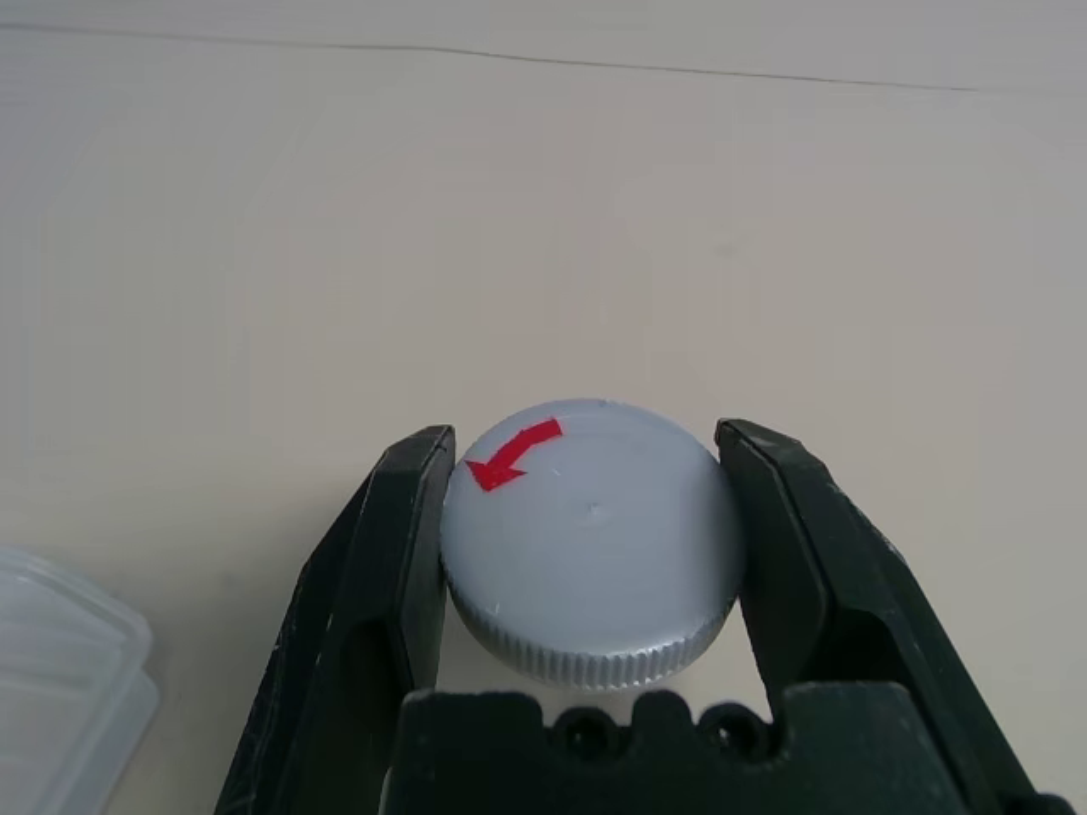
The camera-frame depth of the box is 15 cm.
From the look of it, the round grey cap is 11 cm from the camera.
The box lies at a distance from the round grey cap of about 13 cm.
